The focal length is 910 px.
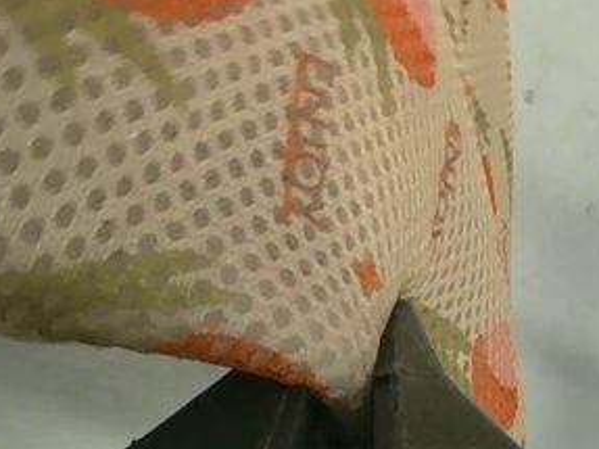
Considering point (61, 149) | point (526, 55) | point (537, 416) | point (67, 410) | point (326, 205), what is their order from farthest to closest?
point (537, 416) > point (526, 55) > point (67, 410) > point (326, 205) > point (61, 149)

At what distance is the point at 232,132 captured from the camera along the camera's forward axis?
9.5 cm

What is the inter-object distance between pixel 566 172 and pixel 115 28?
0.30m

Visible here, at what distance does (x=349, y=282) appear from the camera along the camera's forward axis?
0.11 m

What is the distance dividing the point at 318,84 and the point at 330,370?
0.108 feet

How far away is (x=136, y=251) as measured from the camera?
8.8 centimetres

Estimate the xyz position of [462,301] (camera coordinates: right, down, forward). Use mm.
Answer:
(29, 14, 158)

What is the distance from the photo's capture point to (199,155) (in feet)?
0.30

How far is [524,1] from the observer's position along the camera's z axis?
0.31 metres

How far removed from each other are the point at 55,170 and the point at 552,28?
27.7 cm

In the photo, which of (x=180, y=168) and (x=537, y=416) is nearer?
(x=180, y=168)

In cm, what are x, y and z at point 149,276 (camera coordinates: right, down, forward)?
(-1.4, 0.5, 8.9)

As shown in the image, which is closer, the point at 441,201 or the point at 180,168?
the point at 180,168

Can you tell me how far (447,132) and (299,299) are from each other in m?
0.06

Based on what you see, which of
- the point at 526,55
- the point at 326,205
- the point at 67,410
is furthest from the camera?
the point at 526,55

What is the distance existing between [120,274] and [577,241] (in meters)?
0.33

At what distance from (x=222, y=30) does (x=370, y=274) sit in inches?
1.37

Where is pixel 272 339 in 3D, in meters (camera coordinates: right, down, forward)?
(-0.003, 0.012, 0.097)

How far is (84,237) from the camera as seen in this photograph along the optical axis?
8.5cm

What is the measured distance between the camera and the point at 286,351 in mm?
98

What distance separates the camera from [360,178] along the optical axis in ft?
0.36

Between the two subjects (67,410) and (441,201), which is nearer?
(441,201)

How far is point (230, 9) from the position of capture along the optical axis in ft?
0.32
